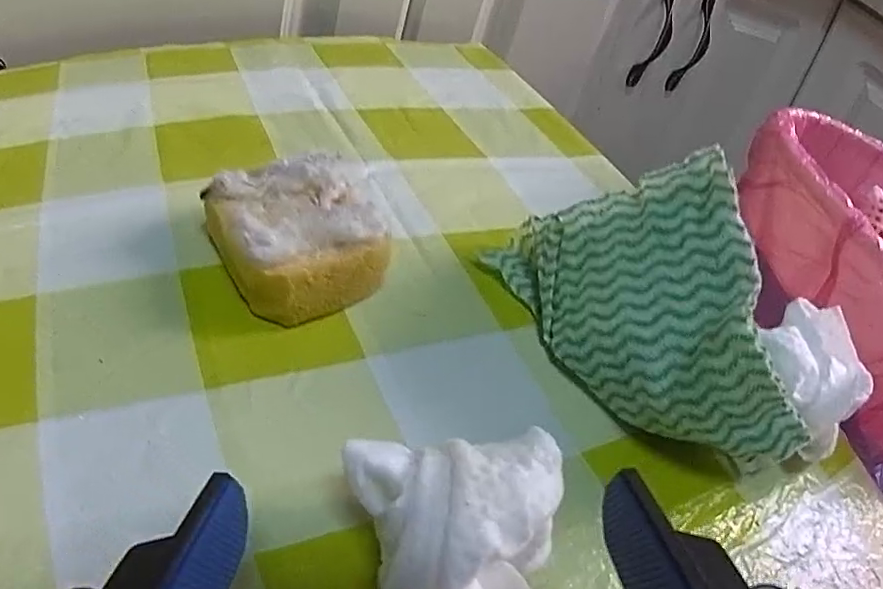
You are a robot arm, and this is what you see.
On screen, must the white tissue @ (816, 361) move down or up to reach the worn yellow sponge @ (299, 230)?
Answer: up
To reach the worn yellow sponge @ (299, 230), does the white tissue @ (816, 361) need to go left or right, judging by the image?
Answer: left
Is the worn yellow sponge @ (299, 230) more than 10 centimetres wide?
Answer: No.
